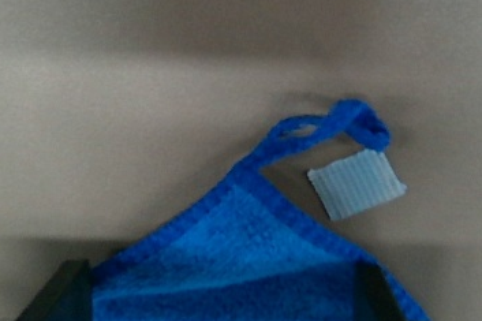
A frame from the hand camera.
[INFO] lateral gap from the gripper to the grey tag (mm): 37 right
[INFO] hand-cam up/down offset from the tool axis to the grey tag (mm): 35 up
